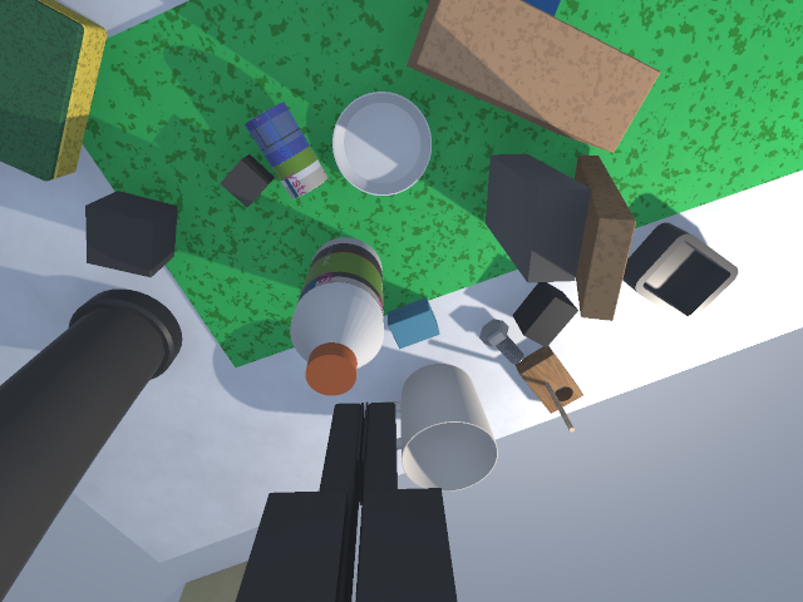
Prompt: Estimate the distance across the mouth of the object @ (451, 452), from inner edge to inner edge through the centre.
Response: 8.4 cm

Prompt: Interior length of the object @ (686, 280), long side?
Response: 6.2 cm

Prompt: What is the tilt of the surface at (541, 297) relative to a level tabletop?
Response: 90°

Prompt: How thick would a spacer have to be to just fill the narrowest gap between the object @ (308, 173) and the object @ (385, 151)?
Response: 1.1 cm

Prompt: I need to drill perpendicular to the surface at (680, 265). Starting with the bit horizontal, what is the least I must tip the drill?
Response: 90°

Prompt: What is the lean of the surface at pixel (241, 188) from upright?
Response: 90°

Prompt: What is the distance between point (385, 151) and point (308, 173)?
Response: 6.6 cm

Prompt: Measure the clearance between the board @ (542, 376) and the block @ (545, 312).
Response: 2.7 cm

